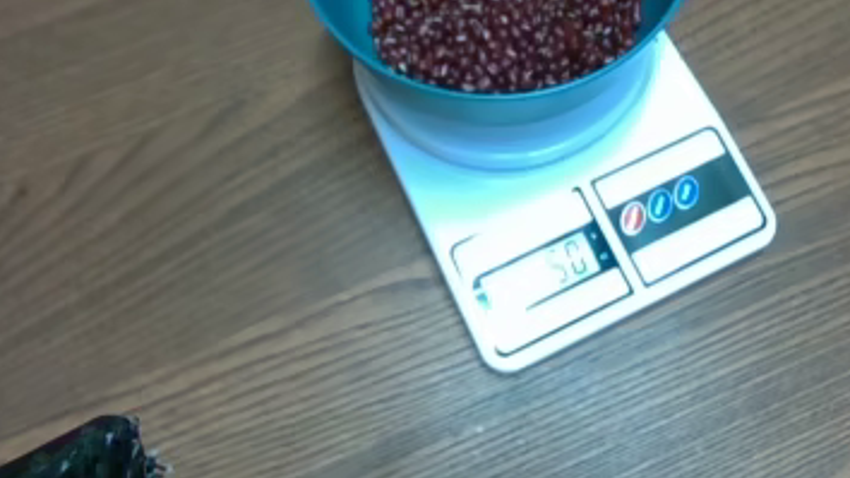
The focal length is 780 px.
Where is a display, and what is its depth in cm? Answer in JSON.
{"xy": [560, 265], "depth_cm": 35.7}
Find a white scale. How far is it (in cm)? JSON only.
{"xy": [587, 210], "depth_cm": 36.5}
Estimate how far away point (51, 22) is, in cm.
42.6
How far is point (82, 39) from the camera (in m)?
0.422
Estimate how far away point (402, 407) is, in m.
0.352
